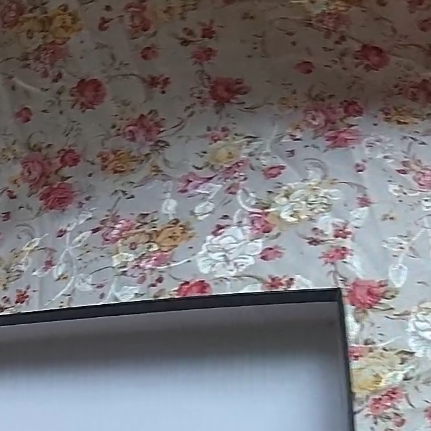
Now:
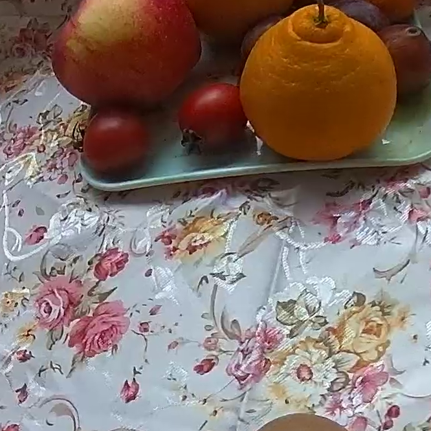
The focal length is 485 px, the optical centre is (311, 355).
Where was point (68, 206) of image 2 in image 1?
out of view
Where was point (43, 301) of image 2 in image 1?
out of view
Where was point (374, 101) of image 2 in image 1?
out of view
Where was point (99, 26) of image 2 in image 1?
out of view
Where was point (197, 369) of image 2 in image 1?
out of view
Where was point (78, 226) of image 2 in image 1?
out of view
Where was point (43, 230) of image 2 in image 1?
out of view
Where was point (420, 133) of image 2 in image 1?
out of view
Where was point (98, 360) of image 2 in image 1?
out of view
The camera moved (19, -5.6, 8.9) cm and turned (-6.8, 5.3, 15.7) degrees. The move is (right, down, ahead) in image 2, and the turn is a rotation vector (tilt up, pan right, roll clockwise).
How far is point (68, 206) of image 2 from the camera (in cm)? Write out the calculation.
Same point in image 1: out of view, so can't triangulate
Depth by eye ≈ 21.6 cm
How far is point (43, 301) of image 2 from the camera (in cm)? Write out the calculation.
Same point in image 1: out of view, so can't triangulate
Depth by eye ≈ 20.4 cm
